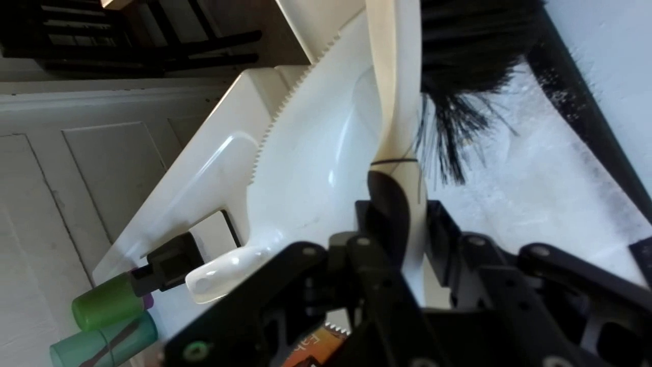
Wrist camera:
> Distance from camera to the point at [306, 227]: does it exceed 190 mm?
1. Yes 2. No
1.
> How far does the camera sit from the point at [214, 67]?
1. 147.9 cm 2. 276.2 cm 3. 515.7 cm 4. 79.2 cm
1.
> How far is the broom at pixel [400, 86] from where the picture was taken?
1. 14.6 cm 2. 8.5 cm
1.
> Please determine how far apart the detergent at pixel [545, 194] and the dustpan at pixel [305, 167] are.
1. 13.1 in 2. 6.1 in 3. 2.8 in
2.
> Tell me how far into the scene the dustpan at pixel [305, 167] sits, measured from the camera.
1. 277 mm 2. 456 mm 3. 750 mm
1.
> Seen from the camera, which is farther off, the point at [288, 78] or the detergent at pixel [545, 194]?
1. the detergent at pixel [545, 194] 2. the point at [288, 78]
2.
